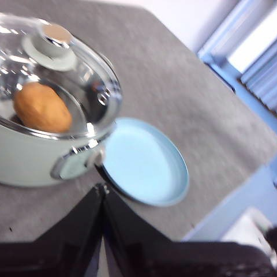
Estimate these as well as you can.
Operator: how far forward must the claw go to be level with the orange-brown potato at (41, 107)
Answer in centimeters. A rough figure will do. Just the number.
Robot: 24
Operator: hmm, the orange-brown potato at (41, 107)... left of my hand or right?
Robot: left
